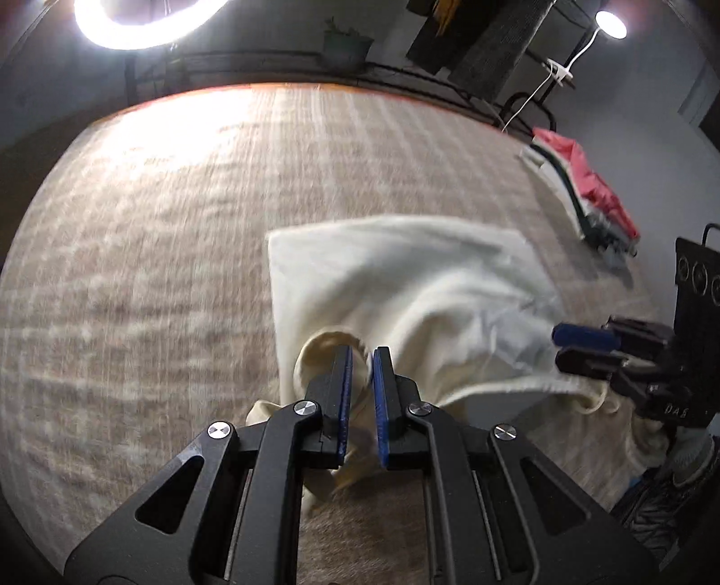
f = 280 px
> Give the pixel coordinates of the table. If it isn't there, say "null".
(x=134, y=269)
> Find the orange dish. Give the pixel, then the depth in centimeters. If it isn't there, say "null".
null
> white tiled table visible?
No
